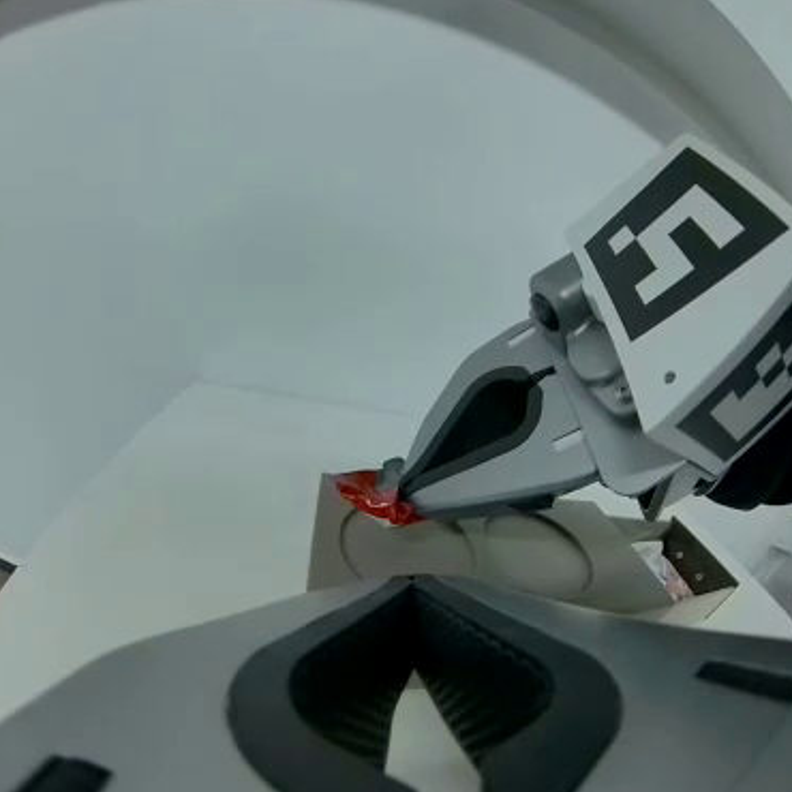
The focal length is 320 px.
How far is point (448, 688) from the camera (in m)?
0.083
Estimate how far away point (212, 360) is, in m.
0.419
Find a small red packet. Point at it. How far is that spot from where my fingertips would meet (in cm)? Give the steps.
Where the fingertips would meet: at (431, 568), depth ~ 11.0 cm
Small red packet: at (382, 504), depth ~ 15.7 cm
Ahead = object depth - fingertip depth = 15.7 - 11.0 = 4.7 cm
Right of the fingertips ~ -2.1 cm
Down from the fingertips ~ -1.2 cm
Distance = sqrt(ahead**2 + right**2 + down**2) = sqrt(4.7**2 + (-2.1)**2 + (-1.2)**2) = 5.3 cm
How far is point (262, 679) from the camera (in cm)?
4.9
